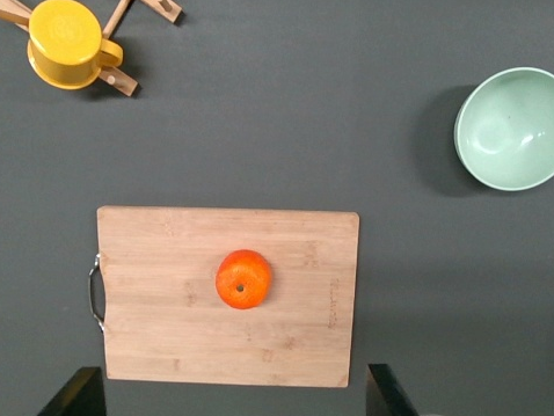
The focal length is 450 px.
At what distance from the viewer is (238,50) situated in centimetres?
54.5

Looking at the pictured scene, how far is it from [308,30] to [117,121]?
0.258 metres

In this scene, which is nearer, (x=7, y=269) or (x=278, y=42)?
(x=278, y=42)

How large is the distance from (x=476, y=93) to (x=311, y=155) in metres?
0.199

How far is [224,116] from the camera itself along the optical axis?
55.7 cm

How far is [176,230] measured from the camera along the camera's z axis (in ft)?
1.861

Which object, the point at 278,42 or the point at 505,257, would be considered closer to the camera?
the point at 278,42

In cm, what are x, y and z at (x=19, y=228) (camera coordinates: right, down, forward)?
(-33.9, 2.7, 57.7)

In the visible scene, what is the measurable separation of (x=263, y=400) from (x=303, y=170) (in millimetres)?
321

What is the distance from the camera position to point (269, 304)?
580mm

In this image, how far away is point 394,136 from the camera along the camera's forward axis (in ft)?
1.839

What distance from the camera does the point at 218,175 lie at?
0.568m

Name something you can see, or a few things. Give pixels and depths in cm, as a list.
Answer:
- wooden cutting board [159,326]: 58.7 cm
- orange [245,278]: 51.7 cm

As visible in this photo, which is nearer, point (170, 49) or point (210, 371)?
point (170, 49)

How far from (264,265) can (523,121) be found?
0.356 meters

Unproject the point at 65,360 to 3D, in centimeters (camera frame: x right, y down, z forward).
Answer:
(-29.4, 21.2, 60.5)

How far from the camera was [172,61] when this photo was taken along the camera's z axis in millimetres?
547

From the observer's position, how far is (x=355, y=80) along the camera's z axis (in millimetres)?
551
